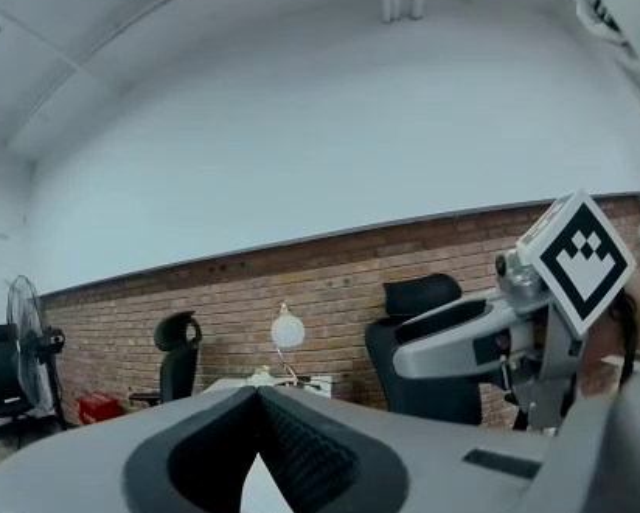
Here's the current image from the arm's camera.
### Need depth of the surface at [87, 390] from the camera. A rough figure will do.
117 cm, roughly.

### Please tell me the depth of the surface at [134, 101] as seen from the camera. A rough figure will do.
About 128 cm from the camera.

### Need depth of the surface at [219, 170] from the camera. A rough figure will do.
It's roughly 115 cm from the lens.

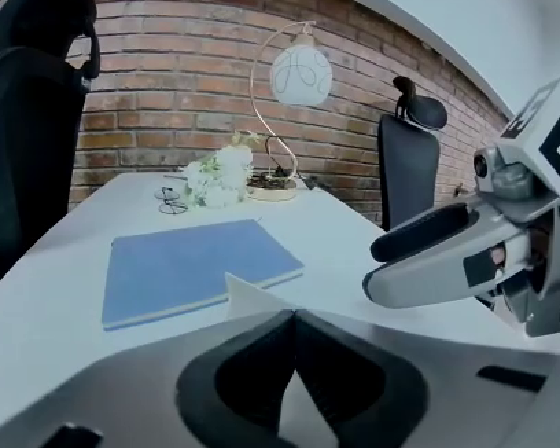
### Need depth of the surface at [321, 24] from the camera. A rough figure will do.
54 cm, roughly.

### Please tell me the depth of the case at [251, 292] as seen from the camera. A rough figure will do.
About 15 cm from the camera.

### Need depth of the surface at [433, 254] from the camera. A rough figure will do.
It's roughly 10 cm from the lens.

